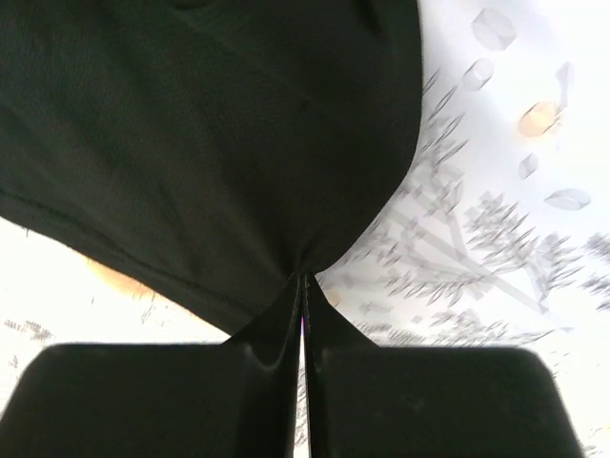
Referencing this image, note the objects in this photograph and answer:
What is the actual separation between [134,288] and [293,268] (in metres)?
0.078

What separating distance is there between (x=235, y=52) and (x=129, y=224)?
81 mm

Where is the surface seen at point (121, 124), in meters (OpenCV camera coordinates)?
(-0.063, -0.037, 0.128)

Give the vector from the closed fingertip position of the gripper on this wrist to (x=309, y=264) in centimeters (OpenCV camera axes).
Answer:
(0.3, -0.7, -0.5)

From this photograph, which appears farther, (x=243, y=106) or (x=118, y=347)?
(x=243, y=106)

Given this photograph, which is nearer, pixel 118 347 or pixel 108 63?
pixel 118 347

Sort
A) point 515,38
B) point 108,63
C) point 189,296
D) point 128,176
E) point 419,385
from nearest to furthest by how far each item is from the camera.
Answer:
point 419,385
point 515,38
point 108,63
point 128,176
point 189,296

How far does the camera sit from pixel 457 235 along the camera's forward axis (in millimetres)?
130

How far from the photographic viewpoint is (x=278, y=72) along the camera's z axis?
11.2 cm

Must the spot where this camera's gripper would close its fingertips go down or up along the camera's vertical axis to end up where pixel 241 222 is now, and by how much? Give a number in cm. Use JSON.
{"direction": "up", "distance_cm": 2.3}

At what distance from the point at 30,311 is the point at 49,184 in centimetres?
8.6

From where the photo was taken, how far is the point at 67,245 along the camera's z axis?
16.3 cm

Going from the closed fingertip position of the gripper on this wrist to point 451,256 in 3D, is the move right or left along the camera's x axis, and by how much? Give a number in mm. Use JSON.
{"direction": "right", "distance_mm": 54}

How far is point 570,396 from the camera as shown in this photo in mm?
161

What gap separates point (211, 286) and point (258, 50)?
9.7cm

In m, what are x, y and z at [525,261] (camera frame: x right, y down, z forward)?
(0.078, 0.010, 0.131)

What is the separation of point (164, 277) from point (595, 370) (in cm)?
18.4

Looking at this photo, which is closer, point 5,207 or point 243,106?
point 243,106

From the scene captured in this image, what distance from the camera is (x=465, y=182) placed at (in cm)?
12.0

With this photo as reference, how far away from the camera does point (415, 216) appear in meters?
0.129

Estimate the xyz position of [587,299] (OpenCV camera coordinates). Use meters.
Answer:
(0.103, 0.024, 0.135)

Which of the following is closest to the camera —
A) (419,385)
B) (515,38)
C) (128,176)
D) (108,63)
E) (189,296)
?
(419,385)

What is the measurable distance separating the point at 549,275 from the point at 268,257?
0.103m

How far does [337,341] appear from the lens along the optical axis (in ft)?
0.270

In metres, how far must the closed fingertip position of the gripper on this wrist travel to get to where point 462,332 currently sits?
0.069

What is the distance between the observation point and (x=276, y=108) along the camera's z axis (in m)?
0.118

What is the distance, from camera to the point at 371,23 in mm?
100
